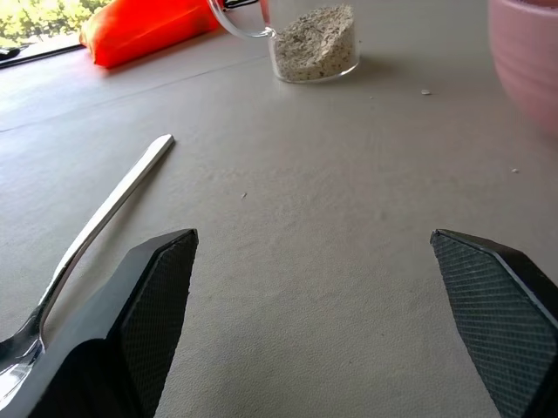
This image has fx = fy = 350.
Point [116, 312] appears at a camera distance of 6.1cm.
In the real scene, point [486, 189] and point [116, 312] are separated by 15.1cm, point to point.
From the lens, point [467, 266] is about 8.6cm away.
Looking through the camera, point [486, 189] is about 15.1cm away.
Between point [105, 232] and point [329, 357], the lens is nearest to point [329, 357].
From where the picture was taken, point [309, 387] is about 10.3cm away.
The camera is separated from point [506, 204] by 14.3cm.
